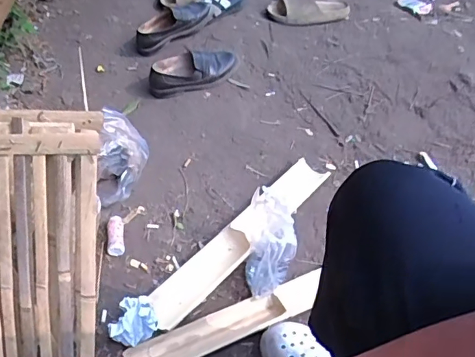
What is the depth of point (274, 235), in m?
0.913
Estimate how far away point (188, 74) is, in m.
1.349
